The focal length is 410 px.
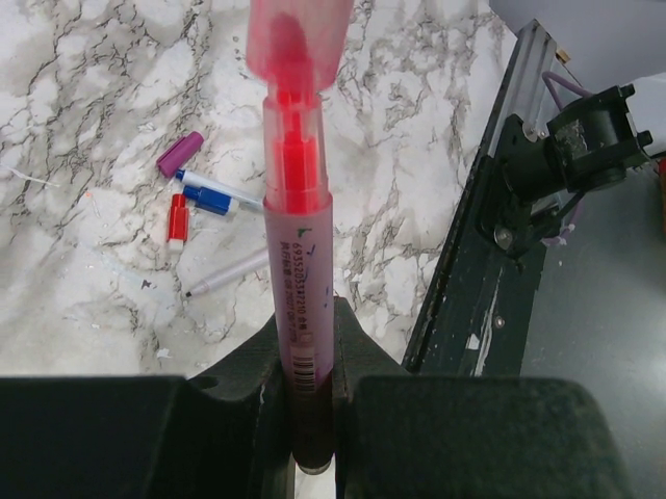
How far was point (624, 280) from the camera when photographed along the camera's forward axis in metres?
0.58

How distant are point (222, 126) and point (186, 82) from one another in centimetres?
4.2

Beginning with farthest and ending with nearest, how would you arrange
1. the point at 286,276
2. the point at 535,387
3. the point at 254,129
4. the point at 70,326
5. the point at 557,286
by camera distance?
the point at 557,286, the point at 254,129, the point at 70,326, the point at 286,276, the point at 535,387

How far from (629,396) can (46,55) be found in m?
0.70

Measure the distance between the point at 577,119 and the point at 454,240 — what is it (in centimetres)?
16.4

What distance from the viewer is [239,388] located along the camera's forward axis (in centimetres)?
7.0

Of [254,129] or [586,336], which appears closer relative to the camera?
[254,129]

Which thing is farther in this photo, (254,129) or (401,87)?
(401,87)

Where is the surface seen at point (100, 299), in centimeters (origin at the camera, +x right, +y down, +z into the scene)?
(-14.8, 2.8, 25.3)

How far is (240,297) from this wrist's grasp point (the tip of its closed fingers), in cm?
16.3

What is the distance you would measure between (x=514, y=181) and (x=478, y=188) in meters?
0.05

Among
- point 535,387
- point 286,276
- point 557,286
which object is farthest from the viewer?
point 557,286

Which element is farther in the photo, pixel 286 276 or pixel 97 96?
pixel 97 96

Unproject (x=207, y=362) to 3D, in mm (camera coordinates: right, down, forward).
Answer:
(-88, 73, 277)

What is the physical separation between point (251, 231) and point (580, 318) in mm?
428

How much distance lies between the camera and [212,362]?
0.28 metres

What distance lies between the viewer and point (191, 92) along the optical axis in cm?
31.8

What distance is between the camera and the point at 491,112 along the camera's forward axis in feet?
1.74

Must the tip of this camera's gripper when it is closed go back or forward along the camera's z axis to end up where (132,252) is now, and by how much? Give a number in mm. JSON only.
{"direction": "forward", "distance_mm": 120}

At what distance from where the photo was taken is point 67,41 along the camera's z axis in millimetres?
279

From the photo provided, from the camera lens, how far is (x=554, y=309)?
485 millimetres

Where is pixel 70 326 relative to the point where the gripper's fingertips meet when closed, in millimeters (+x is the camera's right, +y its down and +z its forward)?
(-152, 24, 92)

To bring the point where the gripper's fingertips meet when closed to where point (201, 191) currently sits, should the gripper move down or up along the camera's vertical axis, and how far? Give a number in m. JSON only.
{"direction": "up", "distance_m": 0.064}

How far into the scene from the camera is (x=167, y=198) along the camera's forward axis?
289 millimetres

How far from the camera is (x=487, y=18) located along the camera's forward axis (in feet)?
1.89

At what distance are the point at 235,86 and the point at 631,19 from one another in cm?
59.5

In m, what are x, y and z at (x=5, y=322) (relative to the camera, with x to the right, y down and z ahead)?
(-0.186, 0.038, 0.227)
